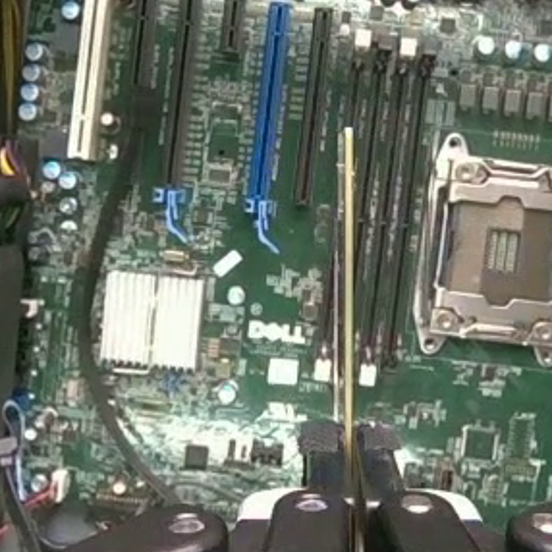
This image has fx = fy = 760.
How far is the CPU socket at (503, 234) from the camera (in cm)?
35.4
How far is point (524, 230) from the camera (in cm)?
35.4
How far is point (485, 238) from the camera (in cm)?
35.5
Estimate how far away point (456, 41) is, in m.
0.354
